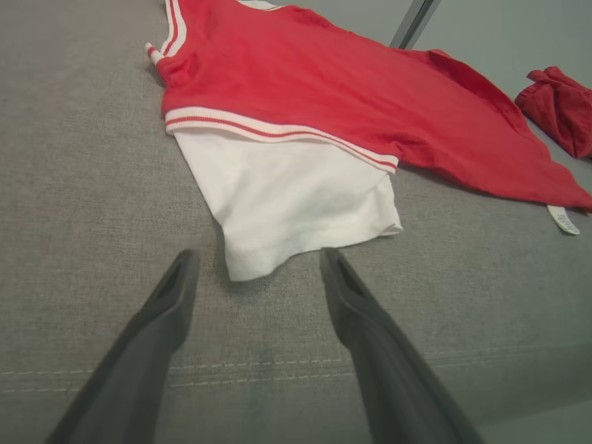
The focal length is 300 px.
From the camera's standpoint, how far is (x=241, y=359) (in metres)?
0.134

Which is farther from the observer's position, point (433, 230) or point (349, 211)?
point (433, 230)

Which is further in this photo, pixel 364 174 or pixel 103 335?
pixel 364 174

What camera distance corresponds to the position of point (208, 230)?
0.155 metres

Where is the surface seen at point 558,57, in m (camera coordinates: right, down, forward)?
(0.716, -0.450, 0.882)

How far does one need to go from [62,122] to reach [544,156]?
1.482 ft

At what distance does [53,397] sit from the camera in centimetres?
10.1

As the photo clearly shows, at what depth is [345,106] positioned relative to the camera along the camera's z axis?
0.251 m

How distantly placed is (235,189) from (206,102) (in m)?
0.066

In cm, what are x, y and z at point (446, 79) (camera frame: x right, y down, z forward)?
(19.9, -19.0, 42.9)

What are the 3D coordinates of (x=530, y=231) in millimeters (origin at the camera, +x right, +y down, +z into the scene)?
(193, 8, 265)

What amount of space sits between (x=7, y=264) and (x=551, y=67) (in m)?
0.677

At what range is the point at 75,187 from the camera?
5.44 inches

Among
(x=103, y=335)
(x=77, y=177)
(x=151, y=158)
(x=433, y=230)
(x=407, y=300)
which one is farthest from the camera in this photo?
(x=433, y=230)

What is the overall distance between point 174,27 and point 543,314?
14.44 inches

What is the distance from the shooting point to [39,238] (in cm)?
12.1

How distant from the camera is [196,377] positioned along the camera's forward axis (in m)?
0.124

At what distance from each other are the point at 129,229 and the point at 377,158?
162 mm

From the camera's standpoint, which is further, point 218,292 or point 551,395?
point 551,395

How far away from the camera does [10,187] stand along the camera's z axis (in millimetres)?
126

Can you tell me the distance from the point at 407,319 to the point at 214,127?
16.1 centimetres

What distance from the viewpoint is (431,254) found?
0.681 ft

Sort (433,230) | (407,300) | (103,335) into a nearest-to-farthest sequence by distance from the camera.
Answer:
(103,335) < (407,300) < (433,230)
